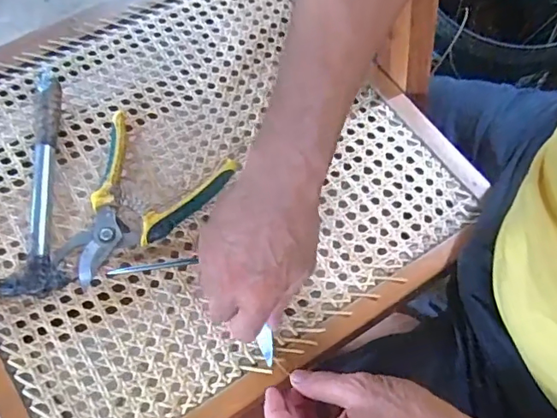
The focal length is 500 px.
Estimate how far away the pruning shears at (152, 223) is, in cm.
48.4
